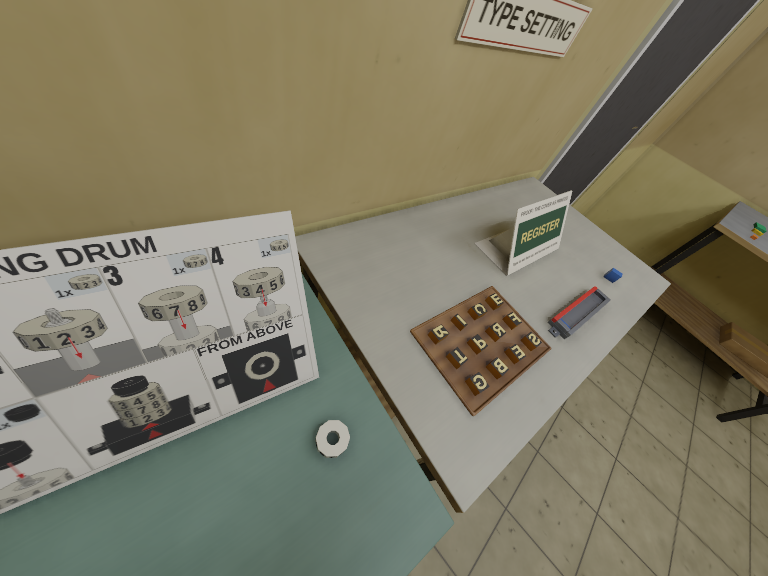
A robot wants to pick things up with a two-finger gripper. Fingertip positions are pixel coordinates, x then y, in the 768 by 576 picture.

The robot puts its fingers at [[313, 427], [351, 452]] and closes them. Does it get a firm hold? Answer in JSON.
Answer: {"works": true}

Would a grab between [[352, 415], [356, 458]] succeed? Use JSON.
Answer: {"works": false, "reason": "slips"}

